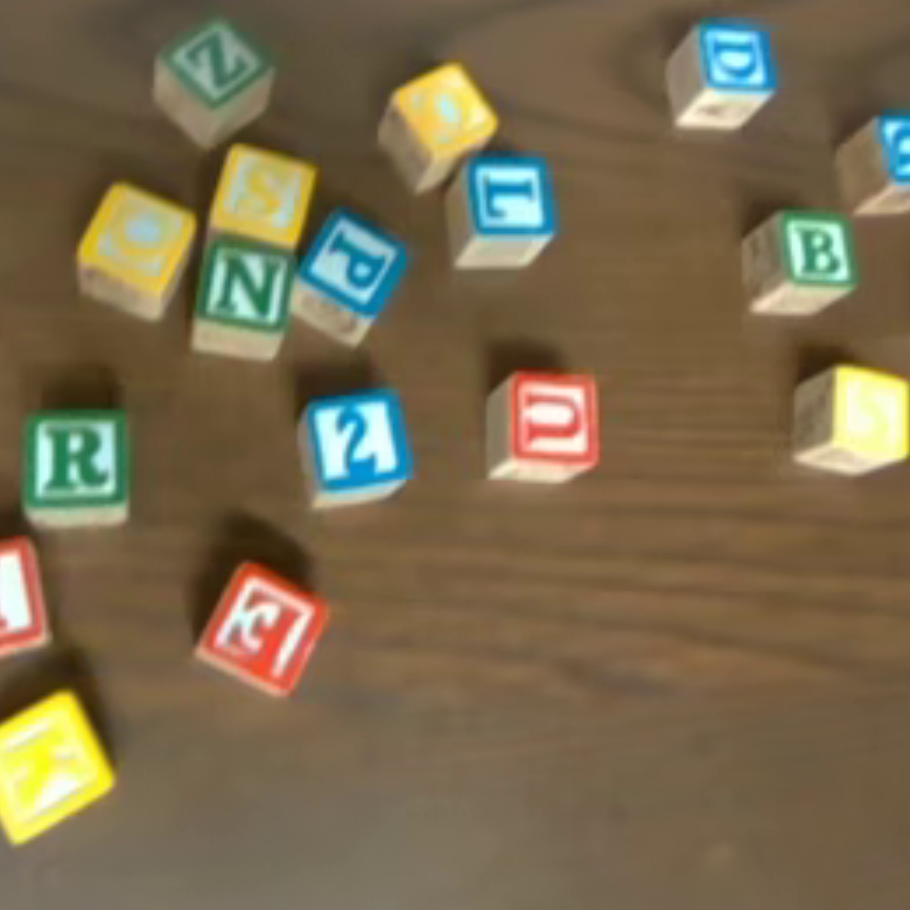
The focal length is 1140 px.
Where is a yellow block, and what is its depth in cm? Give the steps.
Pixel: (260, 204)
Opposite edges: (217, 186), (305, 208)
Apparent span = √((305 − 217)² + (208 − 186)²) = 91 px
True span ≈ 3.0 cm
Distance from the camera = focal length × true span / apparent span = 1140 × 3.0 / 91 = 37.6 cm
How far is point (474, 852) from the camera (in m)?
0.36
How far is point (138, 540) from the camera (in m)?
0.37
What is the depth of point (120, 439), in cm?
34.7
